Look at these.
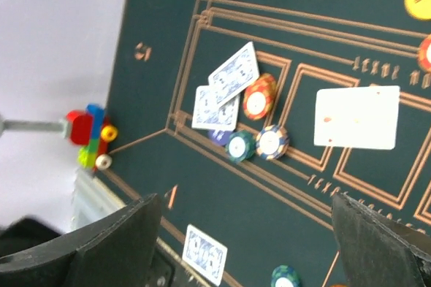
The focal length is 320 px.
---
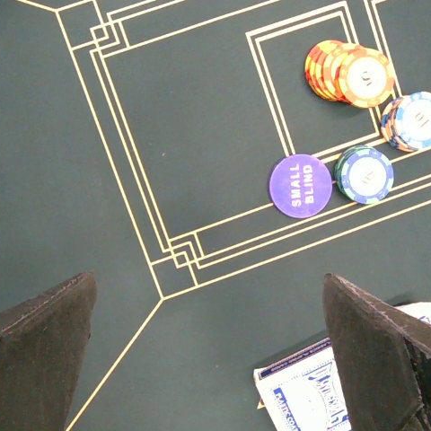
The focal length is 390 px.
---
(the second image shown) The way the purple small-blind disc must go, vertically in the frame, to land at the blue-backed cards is down.
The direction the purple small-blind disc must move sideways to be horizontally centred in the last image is left.
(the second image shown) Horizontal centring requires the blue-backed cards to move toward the left.
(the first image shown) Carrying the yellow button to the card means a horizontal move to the left in the frame.
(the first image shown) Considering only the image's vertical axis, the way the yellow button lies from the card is up.
